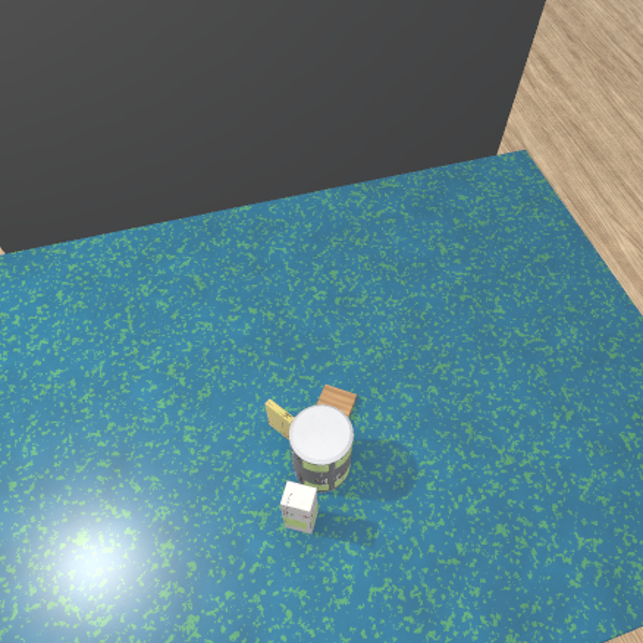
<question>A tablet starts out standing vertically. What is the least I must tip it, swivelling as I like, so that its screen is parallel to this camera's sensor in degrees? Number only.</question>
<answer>56</answer>
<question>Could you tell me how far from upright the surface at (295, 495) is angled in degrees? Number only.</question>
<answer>90</answer>
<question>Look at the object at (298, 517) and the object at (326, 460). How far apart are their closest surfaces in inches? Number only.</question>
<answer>0.9</answer>
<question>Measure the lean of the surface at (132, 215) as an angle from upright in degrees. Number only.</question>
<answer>0</answer>
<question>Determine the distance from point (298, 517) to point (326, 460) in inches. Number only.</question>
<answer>3.0</answer>
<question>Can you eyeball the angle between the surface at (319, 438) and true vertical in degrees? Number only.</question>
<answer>90</answer>
